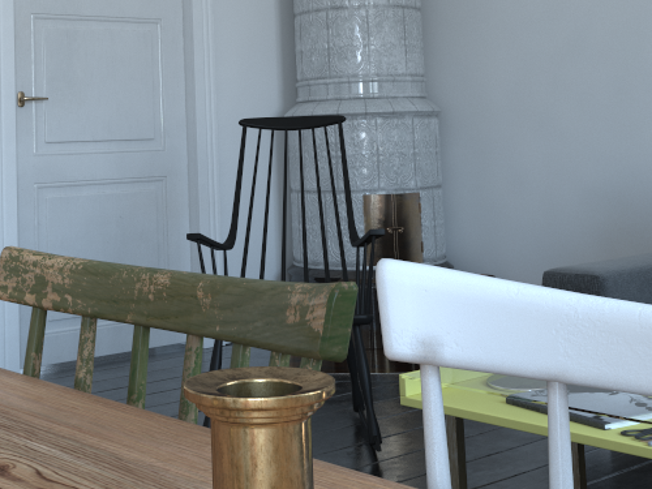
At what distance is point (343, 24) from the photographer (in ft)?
16.9

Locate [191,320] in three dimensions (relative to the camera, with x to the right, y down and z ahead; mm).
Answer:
(-112, 62, 976)

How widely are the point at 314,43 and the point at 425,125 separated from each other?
62 centimetres

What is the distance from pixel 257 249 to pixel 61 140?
1.16 meters

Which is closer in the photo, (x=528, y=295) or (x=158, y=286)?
(x=528, y=295)

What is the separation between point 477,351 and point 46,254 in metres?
0.50

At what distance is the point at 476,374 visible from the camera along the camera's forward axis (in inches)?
369

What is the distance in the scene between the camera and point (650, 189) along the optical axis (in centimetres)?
482

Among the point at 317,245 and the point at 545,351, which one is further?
the point at 317,245

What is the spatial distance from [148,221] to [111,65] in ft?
2.34

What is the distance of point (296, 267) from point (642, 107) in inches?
66.3

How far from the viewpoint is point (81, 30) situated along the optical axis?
4.86 m

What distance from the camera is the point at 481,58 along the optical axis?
5.35 m

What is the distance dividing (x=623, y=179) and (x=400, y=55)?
1.09m

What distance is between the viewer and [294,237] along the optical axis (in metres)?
5.47

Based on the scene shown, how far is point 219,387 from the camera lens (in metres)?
0.25

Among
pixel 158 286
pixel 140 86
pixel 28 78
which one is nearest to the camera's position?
pixel 158 286

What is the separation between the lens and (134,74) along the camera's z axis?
5.06 m

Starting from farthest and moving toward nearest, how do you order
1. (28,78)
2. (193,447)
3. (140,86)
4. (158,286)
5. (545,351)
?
(140,86), (28,78), (158,286), (193,447), (545,351)

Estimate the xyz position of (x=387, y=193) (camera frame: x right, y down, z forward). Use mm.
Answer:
(272, -227, 5179)

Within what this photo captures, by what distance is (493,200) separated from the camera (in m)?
5.40

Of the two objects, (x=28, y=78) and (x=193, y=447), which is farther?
(x=28, y=78)

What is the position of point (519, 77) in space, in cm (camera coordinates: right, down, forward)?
(87, -75, 521)
